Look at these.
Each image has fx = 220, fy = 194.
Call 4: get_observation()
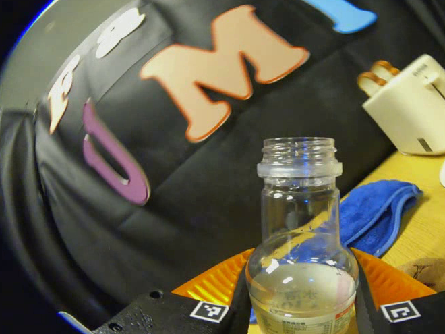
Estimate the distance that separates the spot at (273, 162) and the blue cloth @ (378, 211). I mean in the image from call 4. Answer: 0.21 m.
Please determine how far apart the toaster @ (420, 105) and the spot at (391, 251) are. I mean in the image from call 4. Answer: 0.29 m.
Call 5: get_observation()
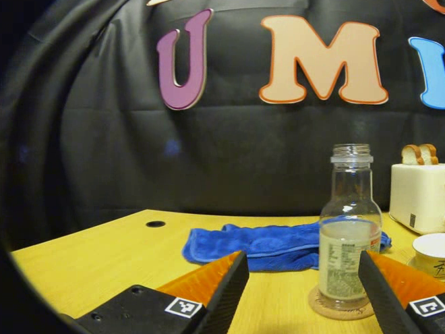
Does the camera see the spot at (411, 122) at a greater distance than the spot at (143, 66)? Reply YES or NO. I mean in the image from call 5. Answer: NO.
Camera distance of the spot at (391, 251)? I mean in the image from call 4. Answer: 0.17 m.
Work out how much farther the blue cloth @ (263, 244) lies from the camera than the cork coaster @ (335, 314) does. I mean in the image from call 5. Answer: 0.20 m.
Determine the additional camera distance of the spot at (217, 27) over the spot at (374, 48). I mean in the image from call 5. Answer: 0.15 m.
